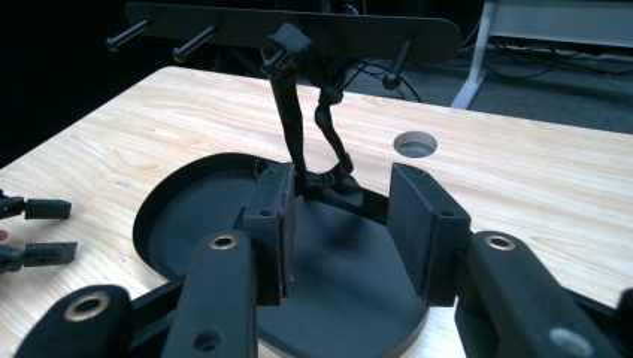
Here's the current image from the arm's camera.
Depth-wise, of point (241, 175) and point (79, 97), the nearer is point (241, 175).
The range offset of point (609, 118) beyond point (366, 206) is thirty-eight inches.
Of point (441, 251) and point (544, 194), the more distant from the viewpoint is point (544, 194).
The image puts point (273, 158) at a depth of sixteen inches.
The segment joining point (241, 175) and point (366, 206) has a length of six inches.
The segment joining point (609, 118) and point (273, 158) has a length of fifty-nine inches.
